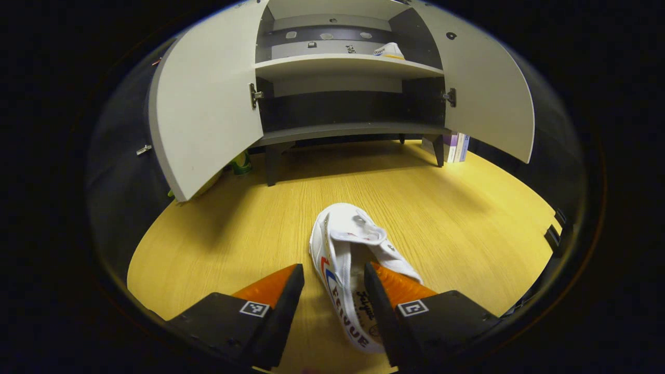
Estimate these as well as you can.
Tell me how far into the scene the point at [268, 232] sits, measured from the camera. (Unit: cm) 25.4 cm
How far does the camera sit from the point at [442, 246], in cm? 19.1 cm
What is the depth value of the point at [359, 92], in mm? 515 mm
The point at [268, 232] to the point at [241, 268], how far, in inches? 3.3 in
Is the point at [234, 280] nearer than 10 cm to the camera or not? no
